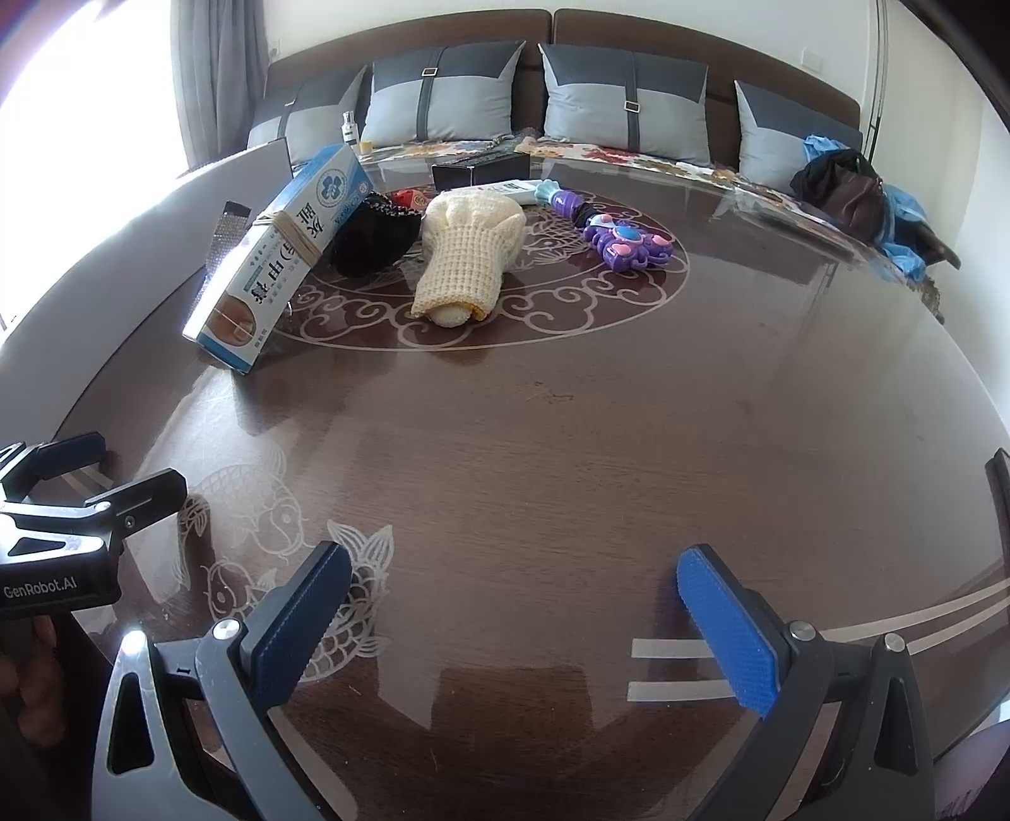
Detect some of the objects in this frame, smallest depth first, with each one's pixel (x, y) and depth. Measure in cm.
1. blue and white box: [233, 317]; 15.1 cm
2. cream knitted item: [469, 237]; 18.4 cm
3. black fabric pouch: [380, 232]; 19.6 cm
4. purple toy: [621, 245]; 22.0 cm
5. black box: [499, 164]; 33.9 cm
6. small clear bottle: [350, 130]; 84.9 cm

